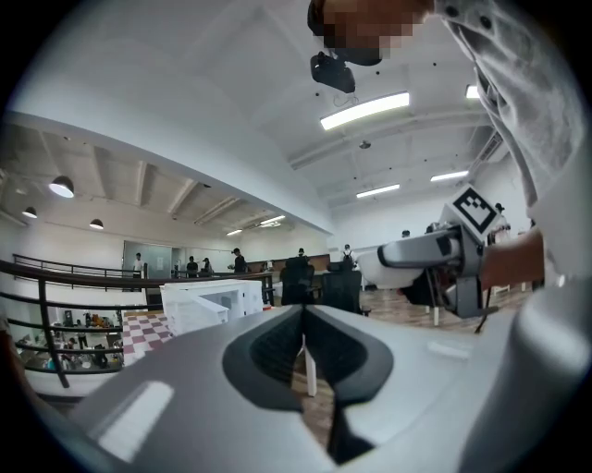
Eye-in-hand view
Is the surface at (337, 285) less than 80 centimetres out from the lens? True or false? false
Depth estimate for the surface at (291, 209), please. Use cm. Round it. 293 centimetres
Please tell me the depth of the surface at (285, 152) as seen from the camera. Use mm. 3006 millimetres
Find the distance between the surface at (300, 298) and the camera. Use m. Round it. 1.76 metres
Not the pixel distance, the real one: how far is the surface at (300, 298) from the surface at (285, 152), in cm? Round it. 309 centimetres
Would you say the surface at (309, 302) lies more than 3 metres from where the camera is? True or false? false
